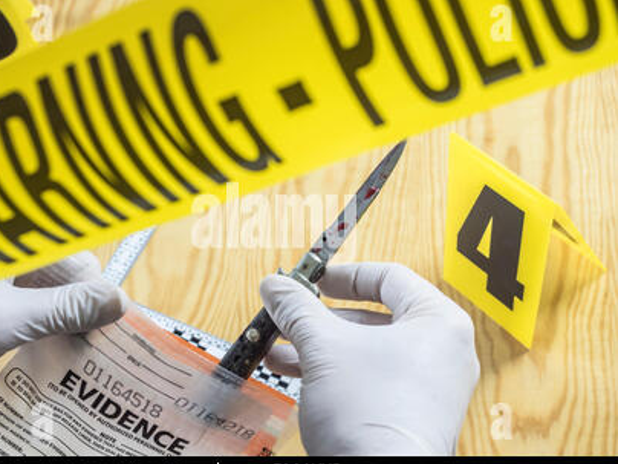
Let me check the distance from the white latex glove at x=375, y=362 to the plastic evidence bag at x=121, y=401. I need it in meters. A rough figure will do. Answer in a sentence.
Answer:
The distance of the white latex glove at x=375, y=362 from the plastic evidence bag at x=121, y=401 is about 0.14 m.
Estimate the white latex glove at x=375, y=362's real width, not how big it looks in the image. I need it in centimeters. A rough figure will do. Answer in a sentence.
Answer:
A grasp on the white latex glove at x=375, y=362 requires a jaw opening of about 11 cm.
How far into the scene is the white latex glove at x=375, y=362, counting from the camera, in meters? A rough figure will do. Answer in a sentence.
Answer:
The range from the camera to the white latex glove at x=375, y=362 is 0.55 m.
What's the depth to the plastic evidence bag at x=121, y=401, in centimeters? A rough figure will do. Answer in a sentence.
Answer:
The plastic evidence bag at x=121, y=401 has a depth from the camera of 55 cm.
